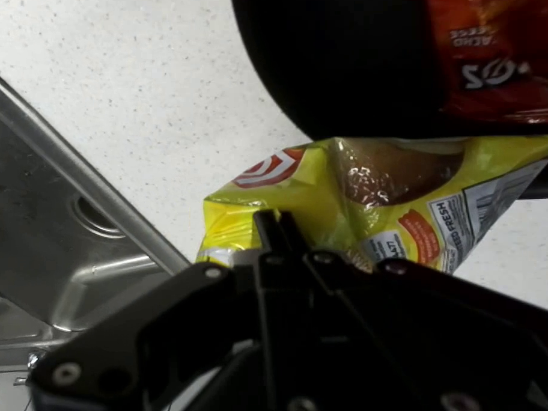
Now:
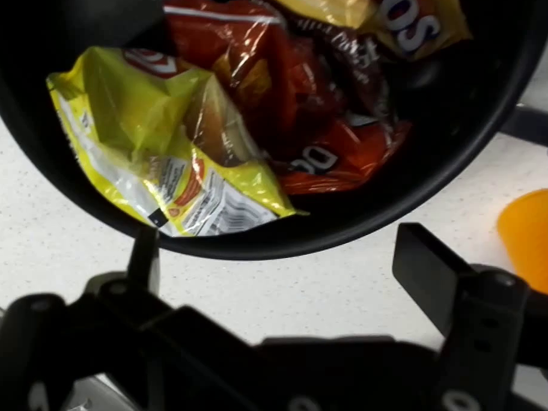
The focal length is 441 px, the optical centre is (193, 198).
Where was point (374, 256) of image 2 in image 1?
out of view
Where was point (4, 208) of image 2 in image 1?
[176, 121]
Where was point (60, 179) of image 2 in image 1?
[277, 87]
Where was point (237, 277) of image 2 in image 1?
hidden
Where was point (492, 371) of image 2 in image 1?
on the gripper
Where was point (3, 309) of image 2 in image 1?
[151, 224]
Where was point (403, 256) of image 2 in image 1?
on the gripper
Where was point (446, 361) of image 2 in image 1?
on the gripper
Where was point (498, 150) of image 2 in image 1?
out of view
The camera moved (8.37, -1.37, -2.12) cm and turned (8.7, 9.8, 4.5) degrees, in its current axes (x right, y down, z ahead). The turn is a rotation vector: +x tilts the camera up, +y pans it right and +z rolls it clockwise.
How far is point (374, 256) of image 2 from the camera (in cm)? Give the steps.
Match in image 1: out of view, so can't triangulate
Depth ≈ 37.2 cm
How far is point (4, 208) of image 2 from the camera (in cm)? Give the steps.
Match in image 1: (176, 121)
Lens distortion: small
With the camera's turn undone = (176, 121) rotated by (-8.7, -9.8, -4.5) degrees = (96, 192)
Disparity in x = 96 − 4 = 92 px
Pixels from centre = 96 − 193 = -97 px
Depth = (focal length × move right − pixels from centre × move ahead) / disparity = (441 × 8.37 − (-97) × (-2.12)) / 92 = (3691.17 − 205.64) / 92 = 3485.53 / 92 = 37.9 cm
